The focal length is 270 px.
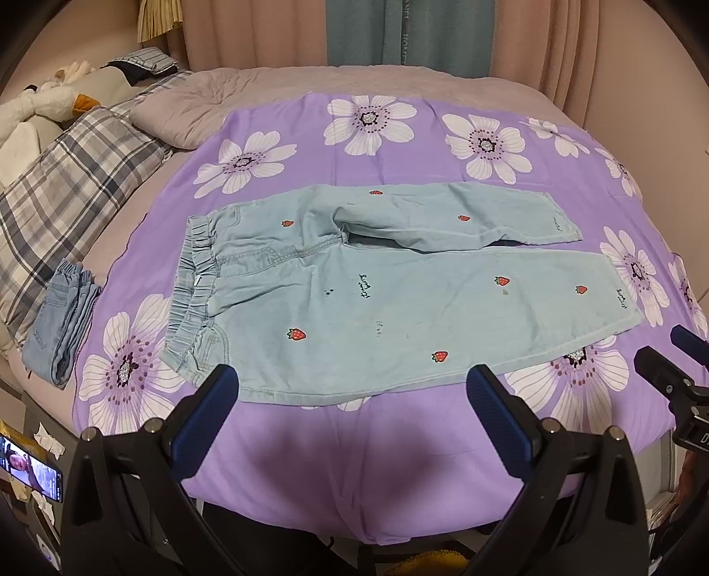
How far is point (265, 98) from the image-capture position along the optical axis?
697mm

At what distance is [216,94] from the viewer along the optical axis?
0.727 m

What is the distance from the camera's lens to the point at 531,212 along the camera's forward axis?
0.418m

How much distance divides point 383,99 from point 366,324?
2.030 ft

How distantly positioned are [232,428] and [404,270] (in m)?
0.267

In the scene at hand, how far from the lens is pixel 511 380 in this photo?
24.7cm

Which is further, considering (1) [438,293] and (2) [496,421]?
(1) [438,293]

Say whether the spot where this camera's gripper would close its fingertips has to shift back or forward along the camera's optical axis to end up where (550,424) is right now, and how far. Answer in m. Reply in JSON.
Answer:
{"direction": "back", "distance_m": 0.069}

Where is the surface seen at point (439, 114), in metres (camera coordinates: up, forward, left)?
(0.437, 0.549, -0.207)

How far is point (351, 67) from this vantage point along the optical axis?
0.942 metres

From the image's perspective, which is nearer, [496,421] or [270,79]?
[496,421]

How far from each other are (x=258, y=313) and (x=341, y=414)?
0.484ft

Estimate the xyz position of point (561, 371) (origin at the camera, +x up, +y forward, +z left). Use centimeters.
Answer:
(-9.7, 24.4, -24.4)

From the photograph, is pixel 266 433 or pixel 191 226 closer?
pixel 266 433

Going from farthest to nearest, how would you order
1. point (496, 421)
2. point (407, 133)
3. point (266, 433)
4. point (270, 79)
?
point (270, 79), point (407, 133), point (266, 433), point (496, 421)

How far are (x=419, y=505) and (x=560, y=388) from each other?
7.95 inches

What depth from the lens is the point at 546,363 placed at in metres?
0.253

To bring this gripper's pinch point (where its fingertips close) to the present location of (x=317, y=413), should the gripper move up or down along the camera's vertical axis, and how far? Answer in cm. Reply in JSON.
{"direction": "down", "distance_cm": 8.2}

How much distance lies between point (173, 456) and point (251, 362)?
0.728 feet

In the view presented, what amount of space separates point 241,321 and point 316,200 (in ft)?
0.668

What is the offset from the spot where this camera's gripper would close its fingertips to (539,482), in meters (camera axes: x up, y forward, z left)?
(-0.012, -0.089, -0.045)

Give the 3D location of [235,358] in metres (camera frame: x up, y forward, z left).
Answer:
(-0.074, 0.266, 0.131)

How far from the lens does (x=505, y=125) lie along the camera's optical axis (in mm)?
538

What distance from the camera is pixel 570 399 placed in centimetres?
22.1

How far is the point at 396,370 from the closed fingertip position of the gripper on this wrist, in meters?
0.143

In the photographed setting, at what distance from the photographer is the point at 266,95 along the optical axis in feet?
2.363

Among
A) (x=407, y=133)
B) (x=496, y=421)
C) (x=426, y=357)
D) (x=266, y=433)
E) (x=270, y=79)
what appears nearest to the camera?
(x=496, y=421)
